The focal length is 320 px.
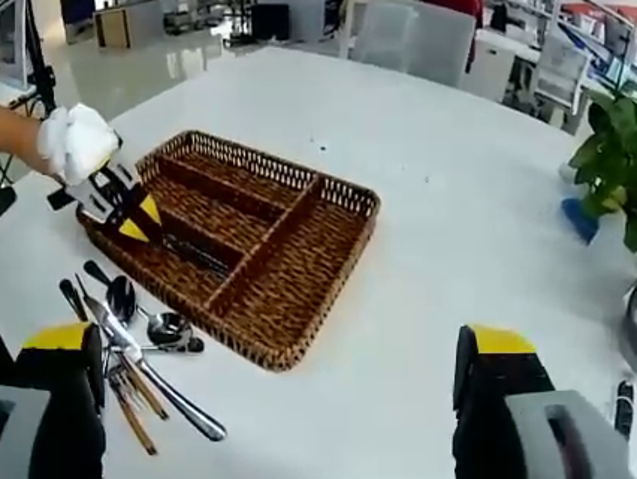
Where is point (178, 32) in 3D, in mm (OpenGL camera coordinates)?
(-2318, 3487, -4117)

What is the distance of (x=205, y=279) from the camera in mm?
355

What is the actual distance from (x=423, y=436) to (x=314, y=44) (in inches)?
177.57

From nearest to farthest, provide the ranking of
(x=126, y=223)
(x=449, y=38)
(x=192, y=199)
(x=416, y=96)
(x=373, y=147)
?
(x=126, y=223), (x=192, y=199), (x=373, y=147), (x=416, y=96), (x=449, y=38)

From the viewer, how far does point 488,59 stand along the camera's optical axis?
2045mm

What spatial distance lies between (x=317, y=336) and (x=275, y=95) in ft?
2.091

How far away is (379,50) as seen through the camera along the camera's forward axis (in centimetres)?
104.4

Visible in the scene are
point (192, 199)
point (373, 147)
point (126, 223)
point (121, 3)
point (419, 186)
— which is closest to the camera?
point (126, 223)

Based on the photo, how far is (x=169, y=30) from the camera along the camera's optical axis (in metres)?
4.025

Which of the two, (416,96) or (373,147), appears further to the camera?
(416,96)

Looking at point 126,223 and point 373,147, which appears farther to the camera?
point 373,147

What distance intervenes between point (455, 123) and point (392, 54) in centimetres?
50.9

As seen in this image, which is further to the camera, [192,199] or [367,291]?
[192,199]

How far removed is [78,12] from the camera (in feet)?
11.492

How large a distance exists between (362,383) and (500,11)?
210.21 inches

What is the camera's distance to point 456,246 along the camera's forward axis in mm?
436

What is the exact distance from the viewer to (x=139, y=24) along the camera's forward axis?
11.070 feet

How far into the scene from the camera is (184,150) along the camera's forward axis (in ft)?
1.640

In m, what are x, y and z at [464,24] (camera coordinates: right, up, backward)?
(0.563, 0.729, -0.854)

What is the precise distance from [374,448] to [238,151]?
0.444 m

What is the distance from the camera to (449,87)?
3.023 feet

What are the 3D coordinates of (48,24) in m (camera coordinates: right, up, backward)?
(-5.075, 3.911, -3.230)

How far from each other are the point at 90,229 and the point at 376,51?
114.4 centimetres
